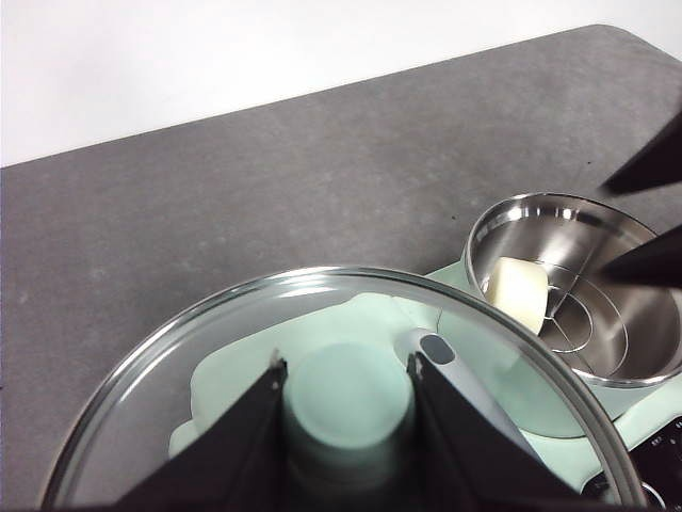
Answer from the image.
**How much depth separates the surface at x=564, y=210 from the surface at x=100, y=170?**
0.181 m.

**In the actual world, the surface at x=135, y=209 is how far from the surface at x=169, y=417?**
0.409 m.

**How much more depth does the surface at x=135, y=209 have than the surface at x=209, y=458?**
0.444 m.

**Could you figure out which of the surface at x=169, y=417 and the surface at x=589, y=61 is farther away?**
The surface at x=589, y=61.

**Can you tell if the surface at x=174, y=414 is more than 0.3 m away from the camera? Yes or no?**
No.

